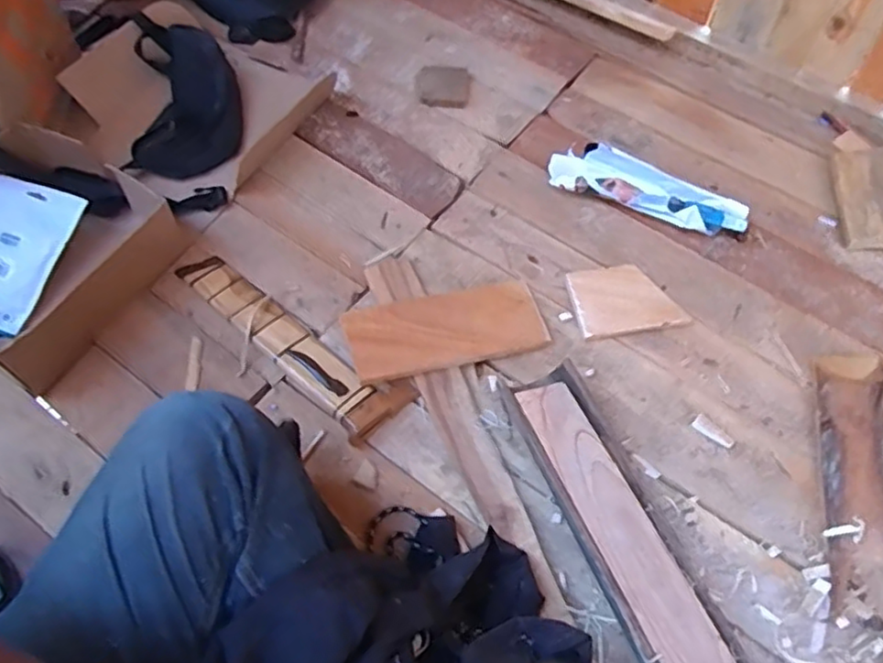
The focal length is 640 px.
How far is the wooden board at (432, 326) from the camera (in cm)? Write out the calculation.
Edge pixels: (349, 350), (538, 311)
Actual span ≈ 23.3 cm
Span in pixels = √((538 − 349)² + (350 − 311)²) = 193 px
Distance = focal length × actual span ÷ span in pixels = 640 × 23.3 ÷ 193 = 77.3 cm
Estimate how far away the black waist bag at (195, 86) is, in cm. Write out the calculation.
Edge pixels: (184, 24), (184, 180)
Actual span ≈ 22.7 cm
Span in pixels = 180 − 24 = 156 px
Distance = focal length × actual span ÷ span in pixels = 640 × 22.7 ÷ 156 = 93.1 cm
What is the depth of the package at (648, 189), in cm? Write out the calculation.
Edge pixels: (550, 156), (748, 221)
Actual span ≈ 28.4 cm
Span in pixels = √((748 − 550)² + (221 − 156)²) = 208 px
Distance = focal length × actual span ÷ span in pixels = 640 × 28.4 ÷ 208 = 87.4 cm
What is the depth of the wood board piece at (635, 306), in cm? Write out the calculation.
Edge pixels: (582, 334), (689, 315)
Actual span ≈ 13.6 cm
Span in pixels = √((689 − 582)² + (334 − 315)²) = 109 px
Distance = focal length × actual span ÷ span in pixels = 640 × 13.6 ÷ 109 = 79.9 cm
